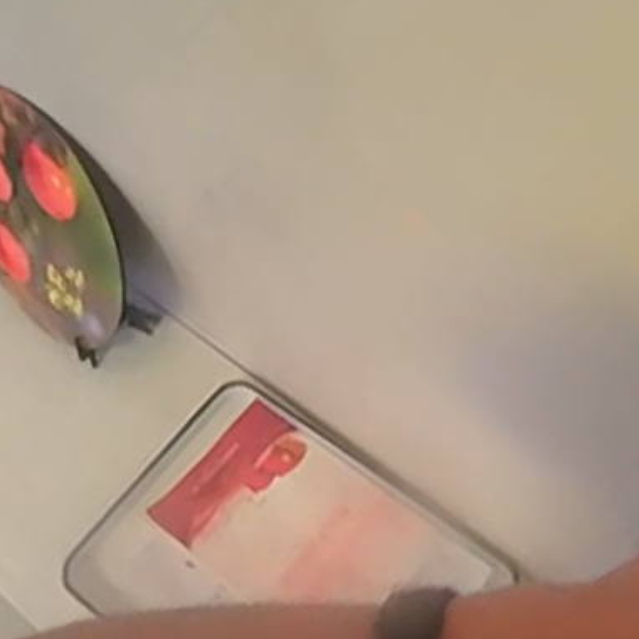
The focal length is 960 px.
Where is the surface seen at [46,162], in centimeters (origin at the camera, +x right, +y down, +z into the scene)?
(-26.9, -15.4, 95.1)

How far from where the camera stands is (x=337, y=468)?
101.7 cm

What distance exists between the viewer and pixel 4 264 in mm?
1138

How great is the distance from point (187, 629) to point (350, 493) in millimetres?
655

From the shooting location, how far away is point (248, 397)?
3.454ft

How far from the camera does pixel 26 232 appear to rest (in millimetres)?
1028

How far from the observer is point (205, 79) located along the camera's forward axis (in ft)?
3.821

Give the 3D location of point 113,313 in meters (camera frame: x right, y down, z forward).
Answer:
(-0.216, -0.006, 1.008)

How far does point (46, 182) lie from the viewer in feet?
3.131

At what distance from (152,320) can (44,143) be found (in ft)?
0.891

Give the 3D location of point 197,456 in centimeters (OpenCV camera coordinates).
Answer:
(-13.1, 14.8, 103.0)

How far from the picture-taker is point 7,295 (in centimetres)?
115.1

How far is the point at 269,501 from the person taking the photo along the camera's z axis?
1000 mm

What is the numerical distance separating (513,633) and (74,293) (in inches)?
31.83

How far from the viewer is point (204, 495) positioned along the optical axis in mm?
1006
